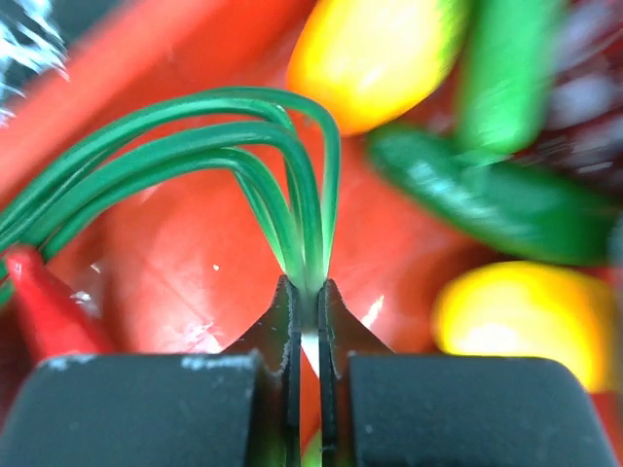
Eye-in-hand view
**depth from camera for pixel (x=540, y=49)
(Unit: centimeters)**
16.1 centimeters

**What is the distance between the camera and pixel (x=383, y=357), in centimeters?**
3.4 centimeters

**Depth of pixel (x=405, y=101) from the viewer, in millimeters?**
171 millimeters

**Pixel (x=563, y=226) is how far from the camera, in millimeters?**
185 millimeters

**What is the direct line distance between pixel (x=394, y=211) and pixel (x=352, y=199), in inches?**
1.0 inches

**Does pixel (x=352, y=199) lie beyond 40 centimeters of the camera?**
no

